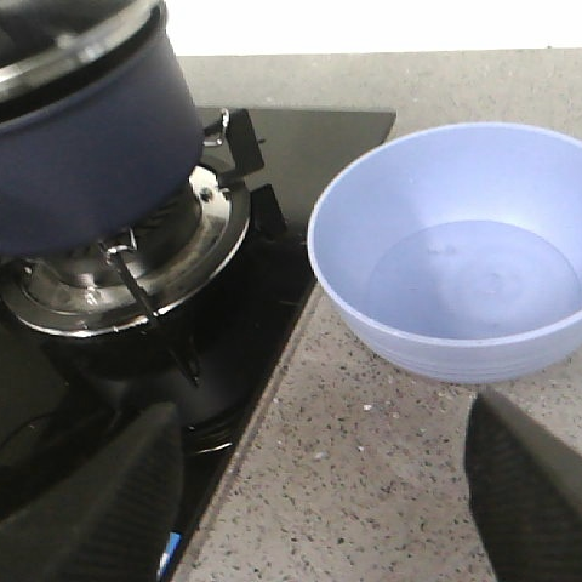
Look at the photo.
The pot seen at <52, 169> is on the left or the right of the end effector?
Left
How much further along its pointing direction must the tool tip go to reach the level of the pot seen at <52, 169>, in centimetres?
19 centimetres
